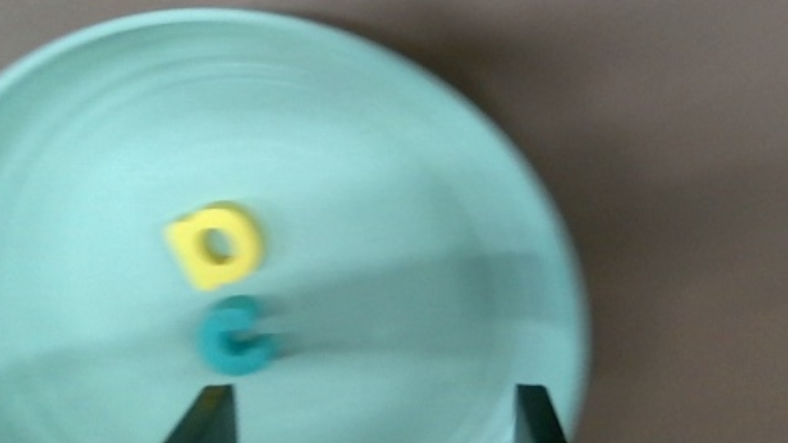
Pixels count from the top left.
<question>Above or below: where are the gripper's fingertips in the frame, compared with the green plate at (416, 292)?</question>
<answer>below</answer>
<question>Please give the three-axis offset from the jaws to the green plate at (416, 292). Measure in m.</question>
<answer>0.010 m right, 0.020 m up, 0.040 m forward</answer>
